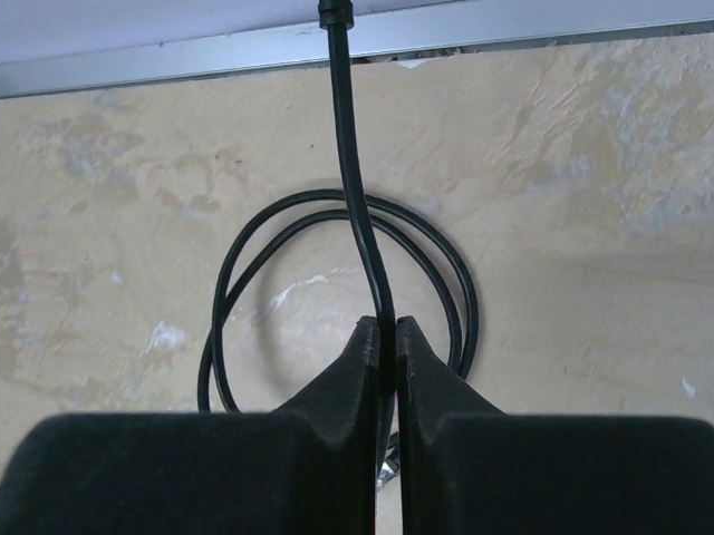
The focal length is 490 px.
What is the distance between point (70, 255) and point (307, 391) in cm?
26.9

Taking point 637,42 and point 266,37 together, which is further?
point 266,37

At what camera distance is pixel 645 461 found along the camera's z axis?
3.0cm

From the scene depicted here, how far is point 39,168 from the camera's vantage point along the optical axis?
0.309 meters

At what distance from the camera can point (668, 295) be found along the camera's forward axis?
7.40 inches

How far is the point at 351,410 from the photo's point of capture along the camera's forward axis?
78 mm

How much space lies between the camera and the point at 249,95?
256mm

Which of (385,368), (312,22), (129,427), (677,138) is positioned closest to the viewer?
(129,427)

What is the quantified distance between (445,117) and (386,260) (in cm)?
7.1

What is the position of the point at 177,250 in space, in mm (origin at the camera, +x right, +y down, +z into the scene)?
(-98, -9, 274)

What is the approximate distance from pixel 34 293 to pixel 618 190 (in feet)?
1.098

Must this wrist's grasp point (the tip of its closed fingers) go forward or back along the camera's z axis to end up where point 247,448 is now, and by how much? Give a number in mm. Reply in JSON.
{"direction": "back", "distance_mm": 115}

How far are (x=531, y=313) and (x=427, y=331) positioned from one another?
48mm

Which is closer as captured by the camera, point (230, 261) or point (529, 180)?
point (529, 180)

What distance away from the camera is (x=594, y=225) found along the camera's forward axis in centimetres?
19.8

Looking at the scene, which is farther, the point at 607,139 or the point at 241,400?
the point at 241,400

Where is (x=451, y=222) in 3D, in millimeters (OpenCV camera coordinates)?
(43, -21, 219)

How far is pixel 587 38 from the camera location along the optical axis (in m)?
0.199

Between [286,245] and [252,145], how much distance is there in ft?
0.182

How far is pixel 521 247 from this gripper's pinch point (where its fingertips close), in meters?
0.095

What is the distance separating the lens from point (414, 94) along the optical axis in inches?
8.84

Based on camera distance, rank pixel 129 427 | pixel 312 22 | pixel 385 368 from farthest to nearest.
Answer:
pixel 312 22 > pixel 385 368 > pixel 129 427

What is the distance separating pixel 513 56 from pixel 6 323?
338 millimetres

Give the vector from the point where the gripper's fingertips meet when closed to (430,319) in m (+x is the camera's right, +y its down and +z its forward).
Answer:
(0.025, -0.004, 0.076)

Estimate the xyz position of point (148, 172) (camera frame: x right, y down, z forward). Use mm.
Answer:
(-115, -53, 279)

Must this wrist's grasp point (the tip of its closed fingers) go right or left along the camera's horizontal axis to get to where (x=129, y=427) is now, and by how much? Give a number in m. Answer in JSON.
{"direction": "left", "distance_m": 0.025}

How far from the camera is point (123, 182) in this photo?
286mm
